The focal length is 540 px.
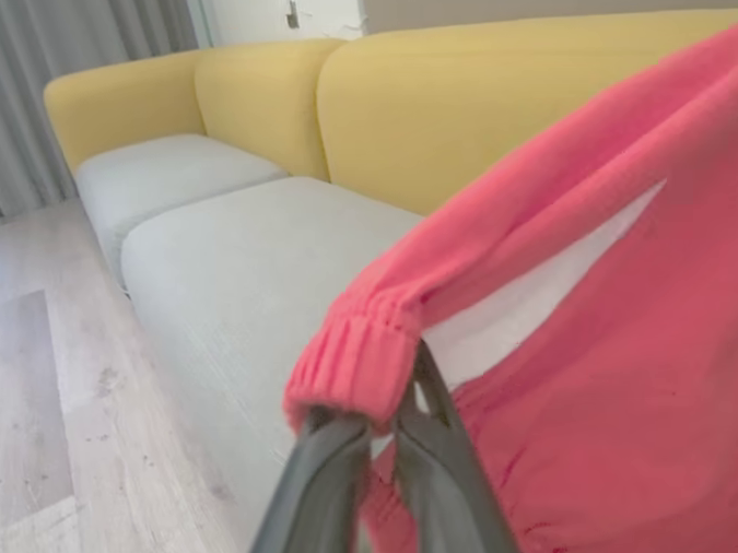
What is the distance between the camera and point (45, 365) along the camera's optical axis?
1.46 m

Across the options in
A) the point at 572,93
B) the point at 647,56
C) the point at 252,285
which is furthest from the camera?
the point at 252,285

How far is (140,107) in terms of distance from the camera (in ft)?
7.83

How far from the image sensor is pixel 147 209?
1459 mm

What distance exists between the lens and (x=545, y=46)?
86.9 centimetres

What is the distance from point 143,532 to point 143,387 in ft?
1.52

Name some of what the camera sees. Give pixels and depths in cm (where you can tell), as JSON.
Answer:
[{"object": "yellow sofa", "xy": [445, 108], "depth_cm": 105.1}, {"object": "red garment", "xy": [695, 326]}]

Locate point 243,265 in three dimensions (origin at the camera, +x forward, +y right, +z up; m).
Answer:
(0.977, -0.228, 0.020)

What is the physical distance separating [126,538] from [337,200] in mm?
798

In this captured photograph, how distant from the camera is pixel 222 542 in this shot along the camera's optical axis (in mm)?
868

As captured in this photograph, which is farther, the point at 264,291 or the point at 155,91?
the point at 155,91

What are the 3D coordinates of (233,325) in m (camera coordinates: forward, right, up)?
(0.803, -0.204, -0.074)

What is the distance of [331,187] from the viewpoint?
1369 millimetres

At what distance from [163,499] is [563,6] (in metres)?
1.25

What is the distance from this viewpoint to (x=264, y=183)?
4.874 ft

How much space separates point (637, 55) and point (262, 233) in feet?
2.38

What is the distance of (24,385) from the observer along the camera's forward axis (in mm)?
1381

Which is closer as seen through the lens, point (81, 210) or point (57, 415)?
point (57, 415)
